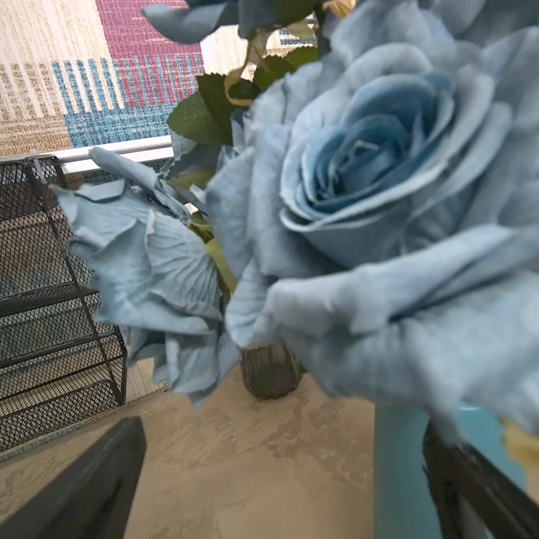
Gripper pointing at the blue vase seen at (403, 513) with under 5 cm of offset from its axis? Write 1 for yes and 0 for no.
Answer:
0
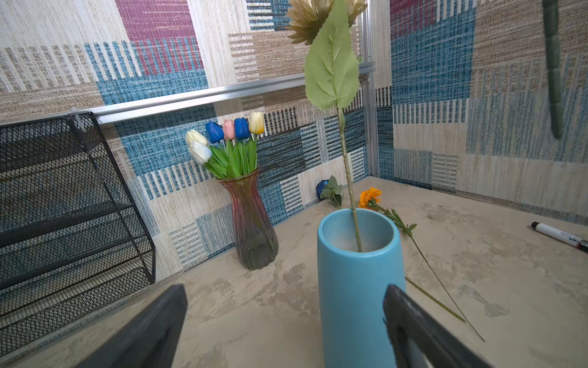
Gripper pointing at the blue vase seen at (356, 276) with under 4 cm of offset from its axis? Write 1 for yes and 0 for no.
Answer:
0
